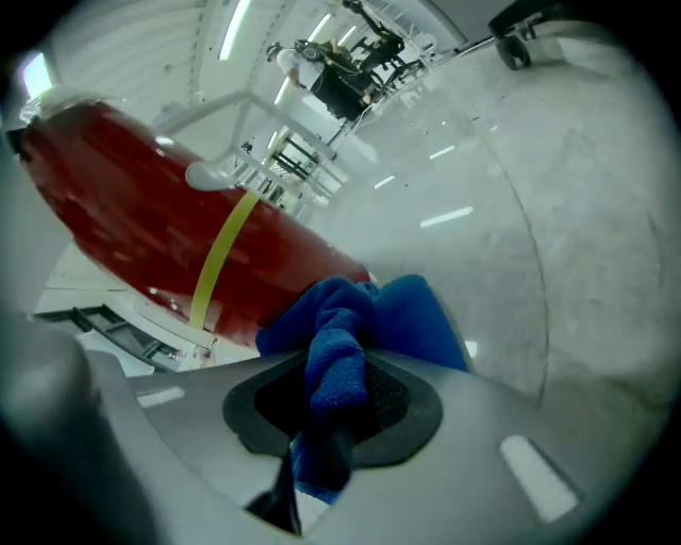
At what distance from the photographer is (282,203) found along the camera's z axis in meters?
4.441

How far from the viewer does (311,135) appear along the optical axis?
844 mm

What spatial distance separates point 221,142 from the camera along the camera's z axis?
2.620ft
